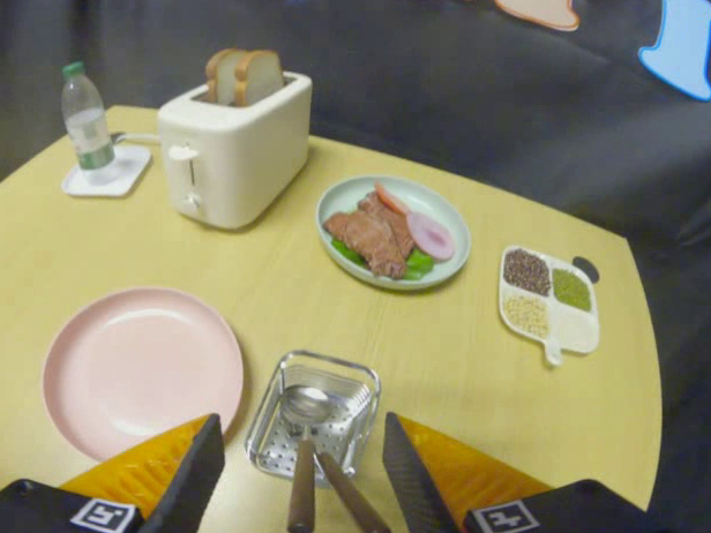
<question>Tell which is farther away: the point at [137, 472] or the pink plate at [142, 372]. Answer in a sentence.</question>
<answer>Between the point at [137, 472] and the pink plate at [142, 372], the more distant from the lens is the pink plate at [142, 372].</answer>
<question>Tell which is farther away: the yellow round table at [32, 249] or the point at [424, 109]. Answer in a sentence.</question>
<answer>Between the yellow round table at [32, 249] and the point at [424, 109], the more distant from the lens is the point at [424, 109].</answer>
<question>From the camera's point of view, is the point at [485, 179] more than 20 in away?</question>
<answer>Yes</answer>
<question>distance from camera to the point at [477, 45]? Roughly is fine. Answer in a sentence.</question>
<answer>The range from the camera to the point at [477, 45] is 49 cm.</answer>
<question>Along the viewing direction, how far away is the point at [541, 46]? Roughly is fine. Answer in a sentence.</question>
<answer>Measured from the camera, the point at [541, 46] is 45 cm away.</answer>
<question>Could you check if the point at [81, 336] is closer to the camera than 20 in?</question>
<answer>Yes</answer>
